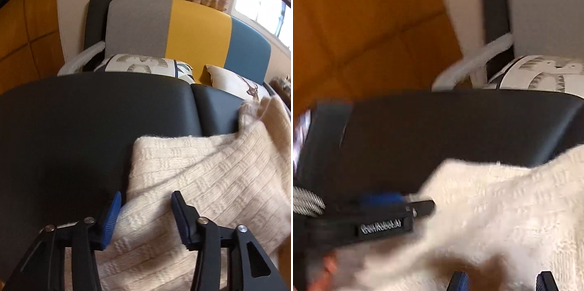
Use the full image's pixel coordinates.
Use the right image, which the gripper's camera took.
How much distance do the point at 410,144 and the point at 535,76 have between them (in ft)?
1.44

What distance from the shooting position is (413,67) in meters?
1.30

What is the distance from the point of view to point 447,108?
1.805ft

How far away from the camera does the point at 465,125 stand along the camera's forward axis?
1.522 feet

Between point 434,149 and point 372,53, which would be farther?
point 372,53

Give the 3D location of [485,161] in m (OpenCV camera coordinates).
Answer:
(0.068, 0.023, 0.356)

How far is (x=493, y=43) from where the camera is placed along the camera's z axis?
92.2cm

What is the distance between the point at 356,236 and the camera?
0.16 metres

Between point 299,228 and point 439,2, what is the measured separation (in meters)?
1.50

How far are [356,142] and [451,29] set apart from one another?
111.2 centimetres

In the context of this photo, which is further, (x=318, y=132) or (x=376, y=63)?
(x=376, y=63)

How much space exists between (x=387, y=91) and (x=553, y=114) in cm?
96.9

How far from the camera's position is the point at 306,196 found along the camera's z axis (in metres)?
0.15

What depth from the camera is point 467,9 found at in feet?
4.32

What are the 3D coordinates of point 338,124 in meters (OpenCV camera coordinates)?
(-0.074, -0.019, 0.174)

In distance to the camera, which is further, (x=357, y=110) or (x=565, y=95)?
(x=357, y=110)

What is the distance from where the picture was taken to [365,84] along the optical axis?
1129 millimetres

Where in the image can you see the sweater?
(568, 220)
